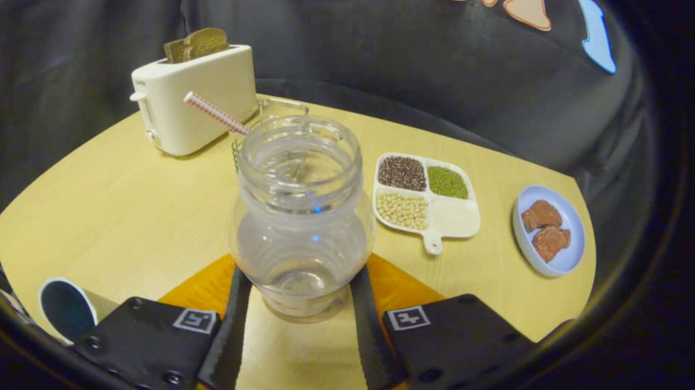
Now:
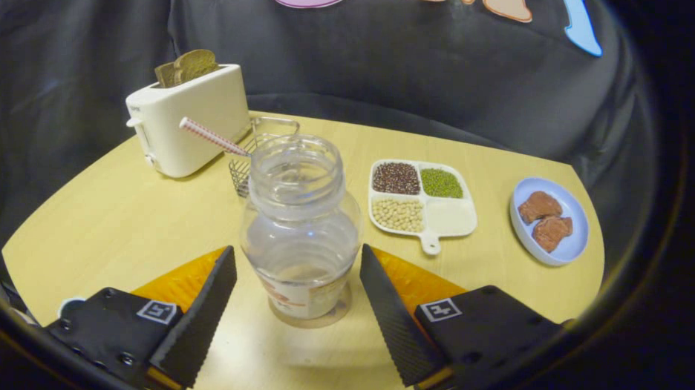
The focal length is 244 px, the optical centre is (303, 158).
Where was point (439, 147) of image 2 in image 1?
[446, 146]
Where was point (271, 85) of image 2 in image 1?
[280, 70]
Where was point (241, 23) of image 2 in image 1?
[256, 7]
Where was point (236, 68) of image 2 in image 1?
[247, 49]
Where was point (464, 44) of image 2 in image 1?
[480, 45]
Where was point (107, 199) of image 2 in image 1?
[103, 176]
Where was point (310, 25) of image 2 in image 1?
[326, 13]
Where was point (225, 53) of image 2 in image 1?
[236, 35]
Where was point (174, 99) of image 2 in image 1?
[181, 75]
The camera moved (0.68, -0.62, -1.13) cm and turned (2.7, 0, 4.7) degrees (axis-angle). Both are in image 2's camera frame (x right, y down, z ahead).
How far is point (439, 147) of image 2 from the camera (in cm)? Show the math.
Match in image 1: (446, 146)
Lens distortion: too large to triangulate
Depth ≈ 40.5 cm
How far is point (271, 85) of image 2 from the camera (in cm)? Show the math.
Match in image 1: (280, 70)
Lens distortion: too large to triangulate
Depth ≈ 80.0 cm
